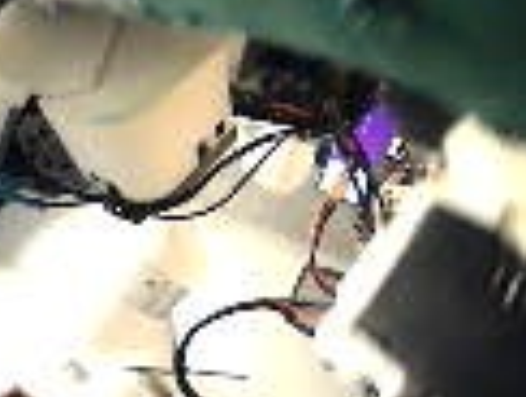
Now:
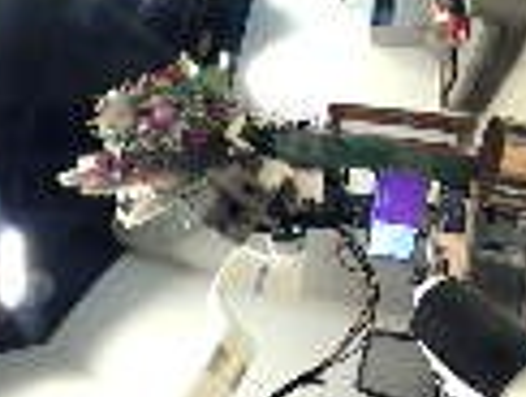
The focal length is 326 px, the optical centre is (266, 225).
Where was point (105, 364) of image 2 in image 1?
[39, 260]
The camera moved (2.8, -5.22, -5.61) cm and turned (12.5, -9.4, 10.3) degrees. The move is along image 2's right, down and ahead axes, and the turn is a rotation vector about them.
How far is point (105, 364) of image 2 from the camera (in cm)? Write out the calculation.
Match in image 1: (39, 260)
Lens distortion: too large to triangulate
Estimated depth ≈ 220.6 cm
